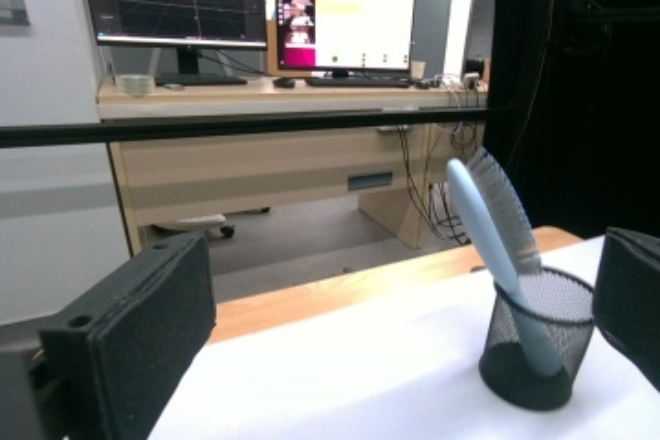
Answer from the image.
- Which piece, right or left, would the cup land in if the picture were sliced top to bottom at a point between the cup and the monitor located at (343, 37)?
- Right
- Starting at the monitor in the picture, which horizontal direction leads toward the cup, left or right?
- Right
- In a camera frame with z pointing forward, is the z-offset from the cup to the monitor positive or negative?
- Positive
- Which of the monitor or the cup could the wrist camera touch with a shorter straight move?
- The cup
